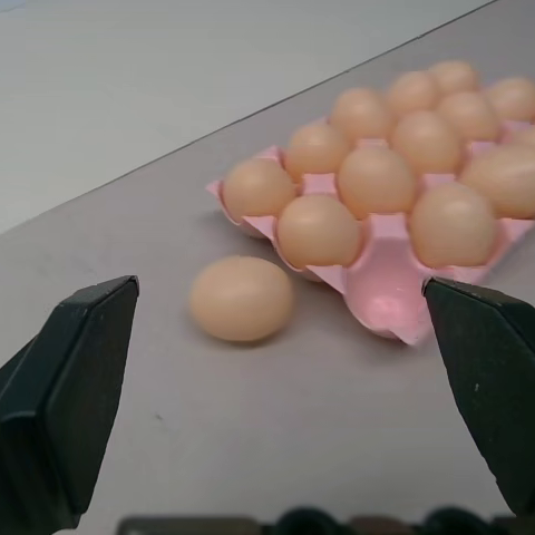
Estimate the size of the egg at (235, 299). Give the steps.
Physical size ≈ 4.6 cm
Edge pixels: (190, 299), (293, 299)
Apparent size = 293 − 190 = 103 px
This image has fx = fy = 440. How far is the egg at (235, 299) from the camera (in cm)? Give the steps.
Distance from the camera = focal length × physical size / apparent size = 440 × 4.6 / 103 = 19.7 cm
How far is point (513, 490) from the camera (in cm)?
7.1
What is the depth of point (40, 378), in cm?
6.3
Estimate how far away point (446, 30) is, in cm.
46.3
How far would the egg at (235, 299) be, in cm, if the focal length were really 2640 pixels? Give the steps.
Distance from the camera = focal length × physical size / apparent size = 2640 × 4.6 / 103 = 117.9 cm
